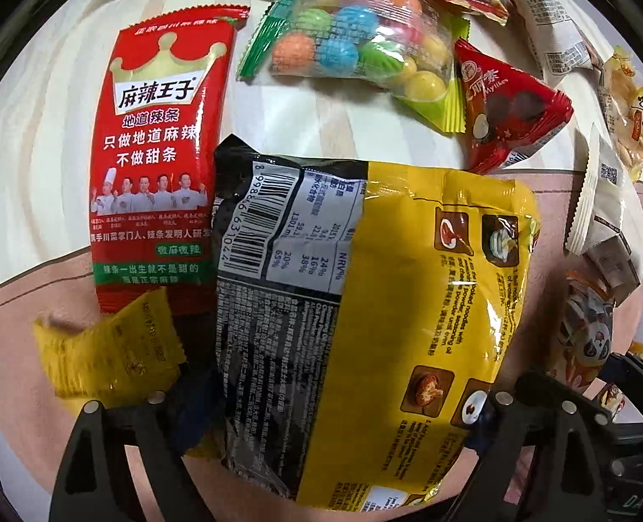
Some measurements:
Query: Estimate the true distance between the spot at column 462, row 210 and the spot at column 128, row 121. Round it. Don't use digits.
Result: Fourteen centimetres.
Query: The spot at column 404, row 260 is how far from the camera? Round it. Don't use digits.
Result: Seven centimetres.
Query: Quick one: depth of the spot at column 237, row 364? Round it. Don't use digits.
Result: Eight centimetres.
